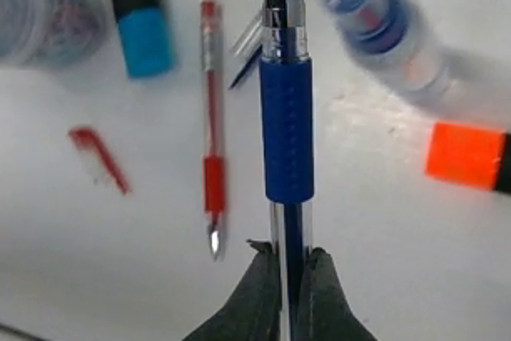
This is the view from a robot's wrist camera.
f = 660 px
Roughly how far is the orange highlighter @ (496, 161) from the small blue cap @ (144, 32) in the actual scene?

196 mm or so.

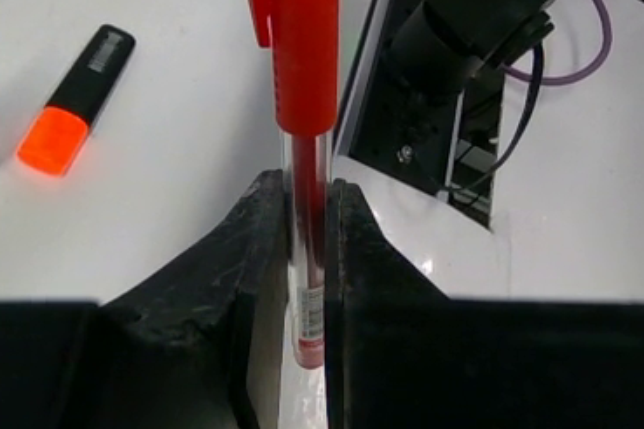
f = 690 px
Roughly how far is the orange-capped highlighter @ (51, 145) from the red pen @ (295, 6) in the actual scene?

311 mm or so.

